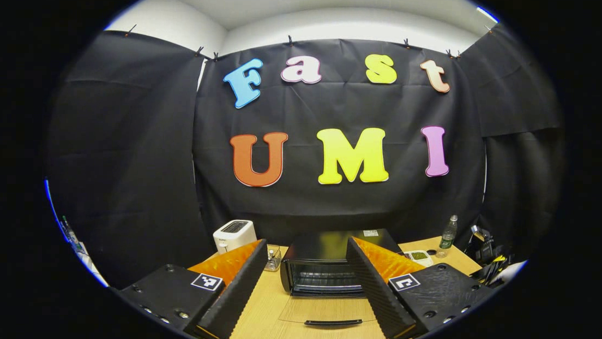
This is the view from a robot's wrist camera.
How far is pixel (416, 208) from where the picture was taken? Tell me briefly.
=> Somewhere near 69.4 cm.
So how far away from us is the black electric oven in this picture? Tell me briefly.
=> 35.5 cm, roughly.
Measure pixel (314, 260) to the white toaster at (233, 234), straight line. Answer in a sentence.
=> It's about 33.9 cm.
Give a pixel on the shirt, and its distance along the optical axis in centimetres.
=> I can't tell, because I don't see any shirt.
